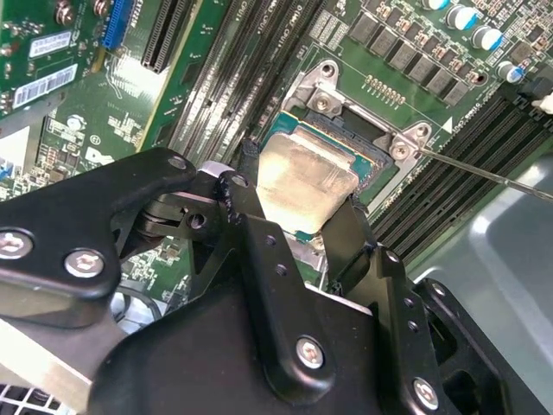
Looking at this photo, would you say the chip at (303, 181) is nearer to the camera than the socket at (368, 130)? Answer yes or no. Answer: Yes
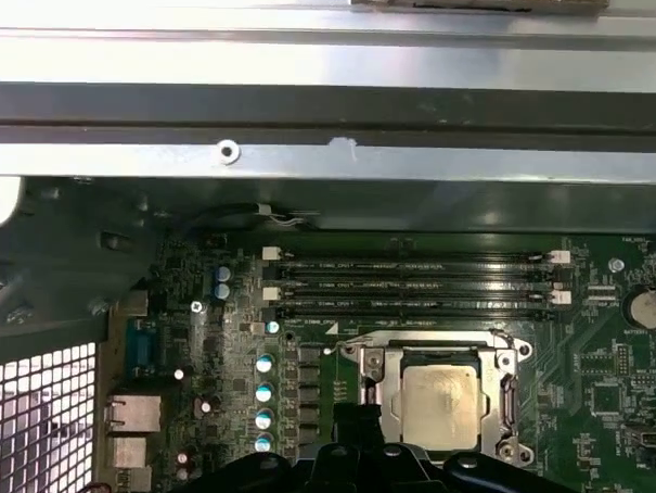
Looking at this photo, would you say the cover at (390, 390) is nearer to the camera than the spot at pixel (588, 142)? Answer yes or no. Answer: No
